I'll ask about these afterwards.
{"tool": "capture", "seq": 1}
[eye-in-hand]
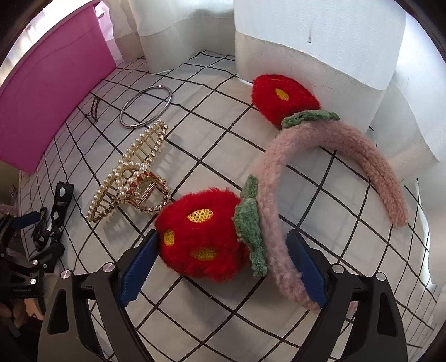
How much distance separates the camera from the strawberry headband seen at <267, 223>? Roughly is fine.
I'd say 3 inches.
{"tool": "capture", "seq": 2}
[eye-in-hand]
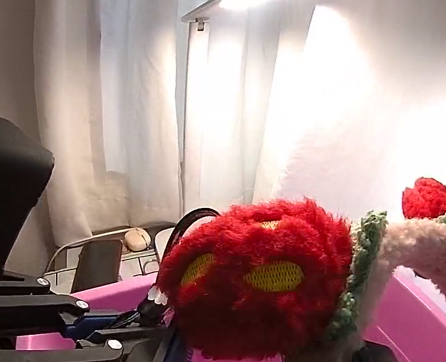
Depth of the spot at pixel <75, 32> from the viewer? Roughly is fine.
Approximately 20 inches.
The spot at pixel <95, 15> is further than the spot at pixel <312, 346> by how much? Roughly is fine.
I'd say 17 inches.
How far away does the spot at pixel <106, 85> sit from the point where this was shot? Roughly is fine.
Approximately 23 inches.
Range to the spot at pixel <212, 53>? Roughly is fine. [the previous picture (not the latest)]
Approximately 8 inches.
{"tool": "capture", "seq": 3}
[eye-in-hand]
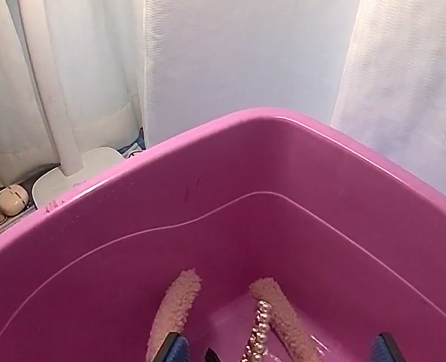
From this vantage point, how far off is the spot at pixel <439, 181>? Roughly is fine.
The depth is 8 inches.
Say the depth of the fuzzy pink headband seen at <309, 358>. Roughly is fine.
Approximately 11 inches.
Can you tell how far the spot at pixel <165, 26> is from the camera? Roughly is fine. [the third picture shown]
It's roughly 10 inches from the lens.
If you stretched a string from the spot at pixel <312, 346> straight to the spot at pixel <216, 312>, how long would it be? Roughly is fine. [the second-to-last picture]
My estimate is 1 inch.
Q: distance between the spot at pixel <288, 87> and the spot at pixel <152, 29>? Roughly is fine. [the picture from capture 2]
Somewhere around 9 inches.
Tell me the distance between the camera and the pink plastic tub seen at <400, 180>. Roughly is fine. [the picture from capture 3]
It's 8 inches away.
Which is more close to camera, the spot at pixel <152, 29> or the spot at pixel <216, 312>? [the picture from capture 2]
The spot at pixel <216, 312> is the nearer one.
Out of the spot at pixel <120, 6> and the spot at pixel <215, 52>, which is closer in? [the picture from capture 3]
the spot at pixel <215, 52>
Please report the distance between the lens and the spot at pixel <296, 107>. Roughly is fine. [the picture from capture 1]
Somewhere near 4 inches.
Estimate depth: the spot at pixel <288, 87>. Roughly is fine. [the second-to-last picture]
That's 20 inches.
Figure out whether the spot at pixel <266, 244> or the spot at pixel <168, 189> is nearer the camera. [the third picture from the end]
The spot at pixel <266, 244> is closest.
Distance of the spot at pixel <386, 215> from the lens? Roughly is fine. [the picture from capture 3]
Roughly 9 inches.
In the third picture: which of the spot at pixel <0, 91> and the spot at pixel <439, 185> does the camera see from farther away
The spot at pixel <0, 91> is further.
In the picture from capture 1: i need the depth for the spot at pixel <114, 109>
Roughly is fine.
Estimated at 7 inches.
